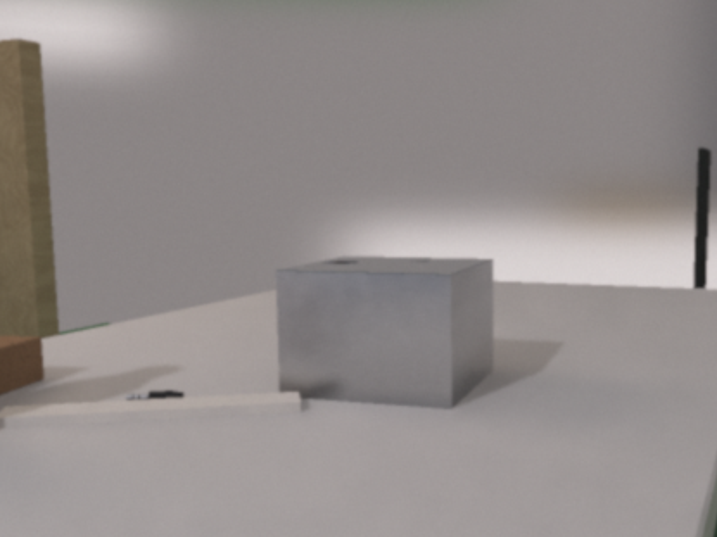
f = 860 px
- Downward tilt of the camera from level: 5°
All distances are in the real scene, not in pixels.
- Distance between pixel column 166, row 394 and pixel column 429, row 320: 168 mm
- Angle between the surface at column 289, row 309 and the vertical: 0°
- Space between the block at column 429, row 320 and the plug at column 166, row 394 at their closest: 58 mm
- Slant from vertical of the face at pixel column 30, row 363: 0°
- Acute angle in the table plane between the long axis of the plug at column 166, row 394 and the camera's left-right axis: 0°
